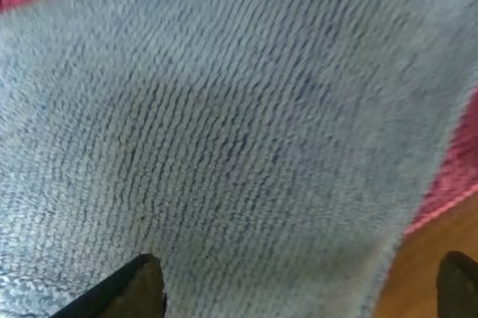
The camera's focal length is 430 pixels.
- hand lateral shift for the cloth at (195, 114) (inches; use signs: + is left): 0.9
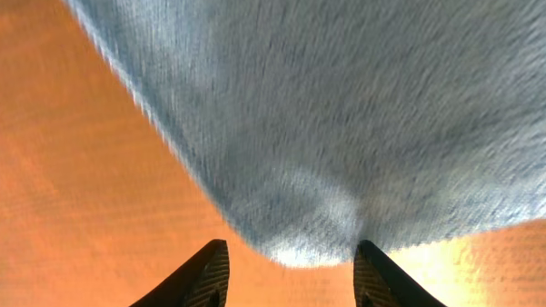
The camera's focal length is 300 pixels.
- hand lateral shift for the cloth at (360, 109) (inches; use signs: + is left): -0.7
